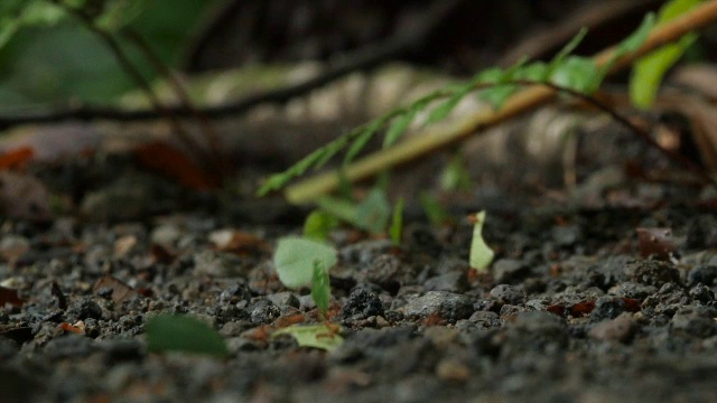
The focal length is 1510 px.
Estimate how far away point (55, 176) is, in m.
0.540
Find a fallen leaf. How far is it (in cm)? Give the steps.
Pixel: (174, 165)
Endpoints: (138, 147), (215, 187)
Apparent size = √((215 − 138)² + (187 − 147)²) = 87 px
Real size ≈ 3.3 cm
Depth = focal length × real size / apparent size = 1510 × 3.3 / 87 = 57.3 cm
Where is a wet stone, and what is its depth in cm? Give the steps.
Pixel: (440, 306)
Endpoints: (404, 307), (472, 306)
Apparent size = √((472 − 404)² + (307 − 306)²) = 68 px
Real size ≈ 1.6 cm
Depth = focal length × real size / apparent size = 1510 × 1.6 / 68 = 35.5 cm
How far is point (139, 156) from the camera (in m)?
0.564
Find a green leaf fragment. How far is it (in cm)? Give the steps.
Pixel: (183, 336)
Endpoints: (145, 328), (225, 345)
Apparent size = √((225 − 145)² + (345 − 328)²) = 82 px
Real size ≈ 1.7 cm
Depth = focal length × real size / apparent size = 1510 × 1.7 / 82 = 31.3 cm
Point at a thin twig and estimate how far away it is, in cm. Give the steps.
Pixel: (179, 95)
Endpoints: (130, 28), (225, 167)
Apparent size = √((225 − 130)² + (167 − 28)²) = 168 px
Real size ≈ 6.3 cm
Depth = focal length × real size / apparent size = 1510 × 6.3 / 168 = 56.6 cm
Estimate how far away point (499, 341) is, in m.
0.317
